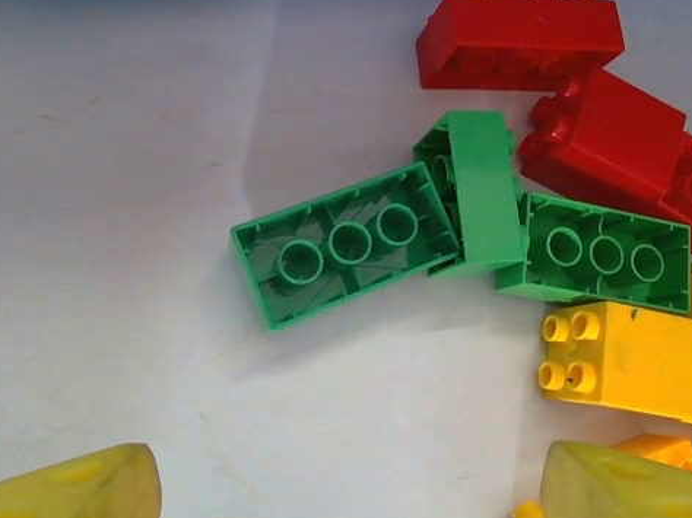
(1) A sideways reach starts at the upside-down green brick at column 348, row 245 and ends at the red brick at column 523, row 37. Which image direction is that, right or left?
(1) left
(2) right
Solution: (2)
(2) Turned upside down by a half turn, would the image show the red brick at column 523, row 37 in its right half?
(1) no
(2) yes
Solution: (1)
